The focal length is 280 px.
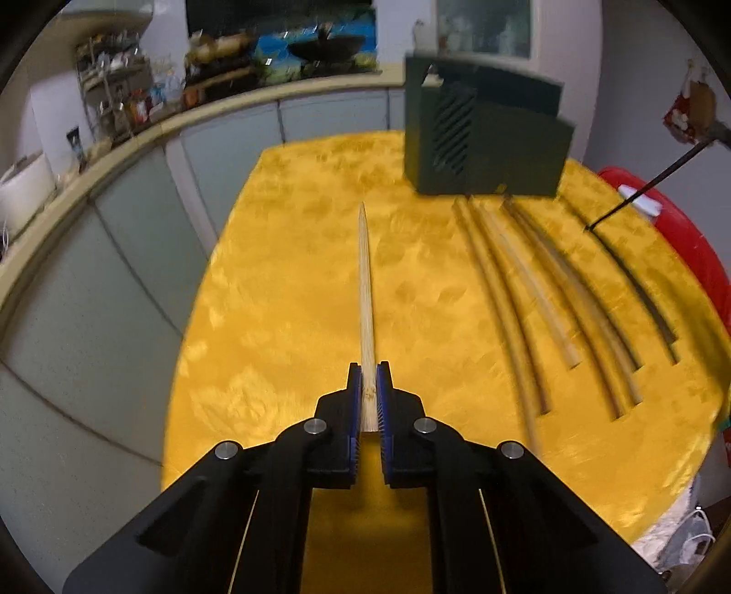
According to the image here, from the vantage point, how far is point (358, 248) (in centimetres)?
23.1

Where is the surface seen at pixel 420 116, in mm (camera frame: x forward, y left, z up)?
(223, -54, 179)

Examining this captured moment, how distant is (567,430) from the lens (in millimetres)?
122

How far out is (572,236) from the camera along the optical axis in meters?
0.244

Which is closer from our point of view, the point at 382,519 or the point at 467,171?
the point at 382,519

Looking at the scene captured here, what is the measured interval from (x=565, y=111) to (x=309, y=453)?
106.7 centimetres

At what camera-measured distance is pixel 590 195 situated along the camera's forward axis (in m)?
0.319

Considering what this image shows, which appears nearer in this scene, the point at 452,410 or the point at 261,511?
the point at 261,511

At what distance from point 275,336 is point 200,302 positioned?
0.273 ft

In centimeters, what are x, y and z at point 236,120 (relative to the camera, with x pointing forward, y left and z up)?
(71.0, 42.0, 59.9)

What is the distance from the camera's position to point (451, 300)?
0.192m

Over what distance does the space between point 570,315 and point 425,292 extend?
0.393ft

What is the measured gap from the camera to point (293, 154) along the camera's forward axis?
0.419 meters

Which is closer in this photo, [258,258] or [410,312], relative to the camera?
[410,312]

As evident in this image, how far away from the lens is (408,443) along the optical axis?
0.072 metres

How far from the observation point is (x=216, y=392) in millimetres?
152

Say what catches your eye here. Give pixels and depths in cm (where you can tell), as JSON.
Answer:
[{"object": "yellow tablecloth", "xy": [292, 292], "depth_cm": 20.5}, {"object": "dark chopsticks", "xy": [633, 278]}, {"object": "pale wooden chopstick", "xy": [365, 283], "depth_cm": 19.8}, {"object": "dark green utensil holder", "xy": [484, 136], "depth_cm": 23.5}]

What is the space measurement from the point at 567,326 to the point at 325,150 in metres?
0.431
